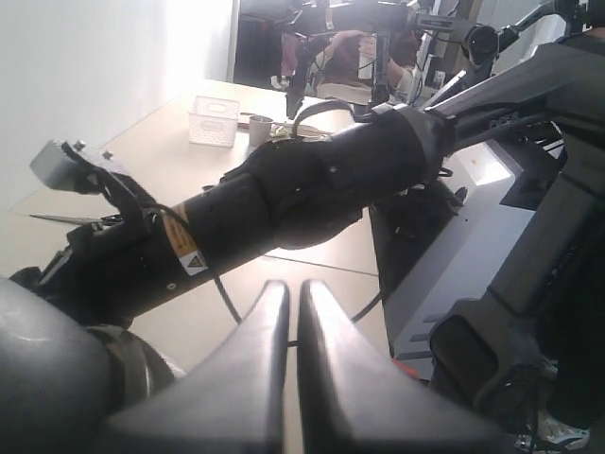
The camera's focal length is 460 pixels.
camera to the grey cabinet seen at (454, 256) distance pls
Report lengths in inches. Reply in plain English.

I'd say 46.2 inches.

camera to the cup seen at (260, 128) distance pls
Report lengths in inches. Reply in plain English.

I'd say 50.1 inches.

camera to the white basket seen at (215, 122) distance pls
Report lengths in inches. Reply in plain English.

I'd say 48.2 inches.

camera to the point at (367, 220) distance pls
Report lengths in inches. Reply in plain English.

I'd say 38.7 inches.

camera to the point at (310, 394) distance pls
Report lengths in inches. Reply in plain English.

I'd say 3.6 inches.

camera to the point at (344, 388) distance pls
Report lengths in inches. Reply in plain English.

I'd say 2.6 inches.

